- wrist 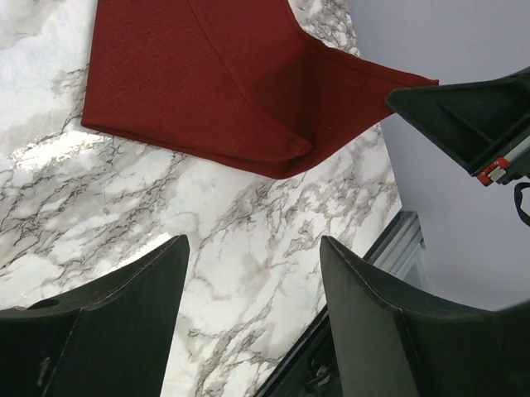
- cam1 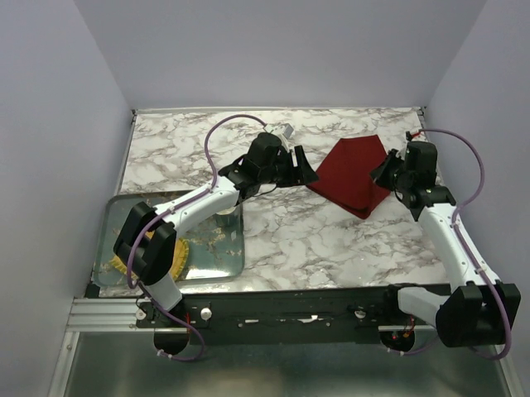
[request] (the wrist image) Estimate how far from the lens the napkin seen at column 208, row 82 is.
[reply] 0.340 metres from the camera.
